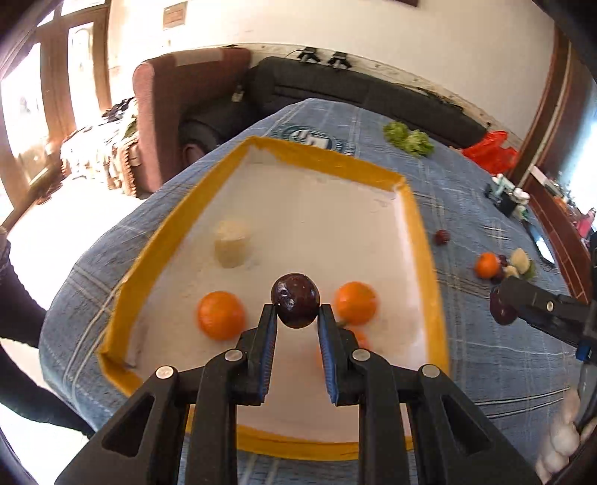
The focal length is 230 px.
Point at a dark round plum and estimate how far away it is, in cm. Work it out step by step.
Position in the image: (295, 305)
Edges: (285, 274), (308, 325)
Size in pixels = sqrt((308 - 285)^2 + (325 - 274)^2) = 56 px
Actual size: about 2.9 cm
Depth = focal length * actual size / size in pixels = 230 * 2.9 / 56 = 11.9 cm
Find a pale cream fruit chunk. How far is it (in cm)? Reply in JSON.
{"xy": [231, 244], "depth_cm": 17.6}
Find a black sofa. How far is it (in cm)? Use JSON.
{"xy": [355, 90], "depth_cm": 115.9}
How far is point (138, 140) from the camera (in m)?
1.010
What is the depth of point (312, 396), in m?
0.134
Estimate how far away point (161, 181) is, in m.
1.183
